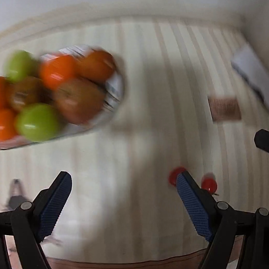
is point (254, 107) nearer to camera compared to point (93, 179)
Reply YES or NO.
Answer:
NO.
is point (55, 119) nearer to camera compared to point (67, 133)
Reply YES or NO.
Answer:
YES.
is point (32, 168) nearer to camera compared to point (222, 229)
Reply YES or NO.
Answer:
NO.
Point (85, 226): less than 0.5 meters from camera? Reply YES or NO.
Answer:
YES.
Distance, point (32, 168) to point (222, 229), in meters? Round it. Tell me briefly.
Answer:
Roughly 0.27 meters in a straight line.
